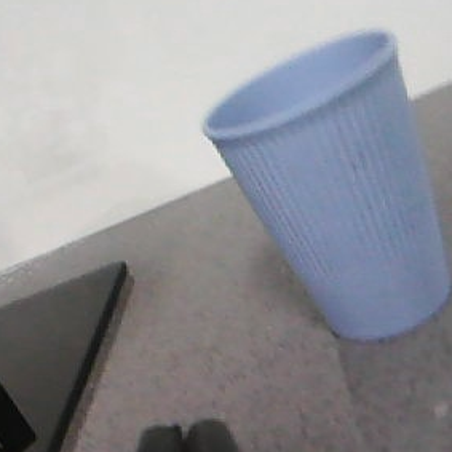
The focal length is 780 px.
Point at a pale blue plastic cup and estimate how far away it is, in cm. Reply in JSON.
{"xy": [317, 138], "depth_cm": 27.6}
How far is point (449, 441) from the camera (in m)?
0.26
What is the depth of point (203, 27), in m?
0.55
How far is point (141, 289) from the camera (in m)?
0.49
